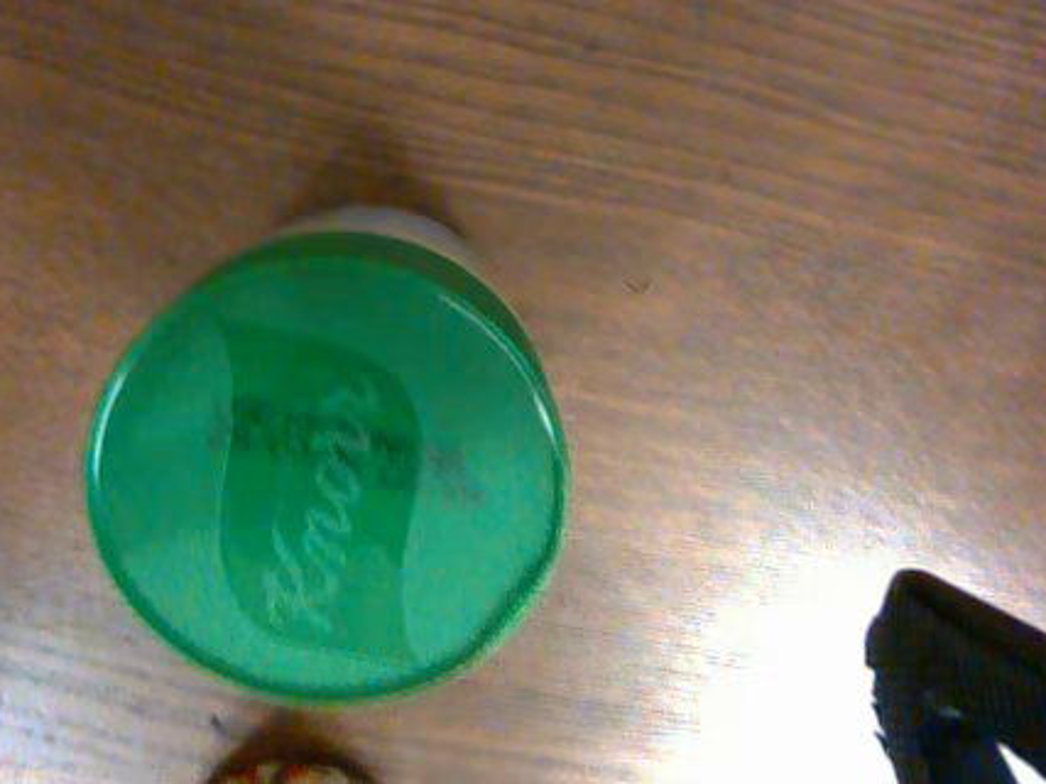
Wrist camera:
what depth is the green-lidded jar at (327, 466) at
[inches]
Maybe 4 inches.
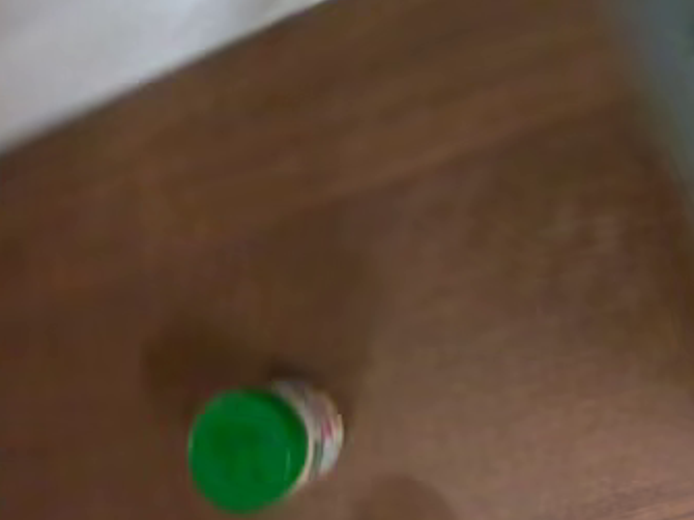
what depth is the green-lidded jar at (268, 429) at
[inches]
Maybe 15 inches.
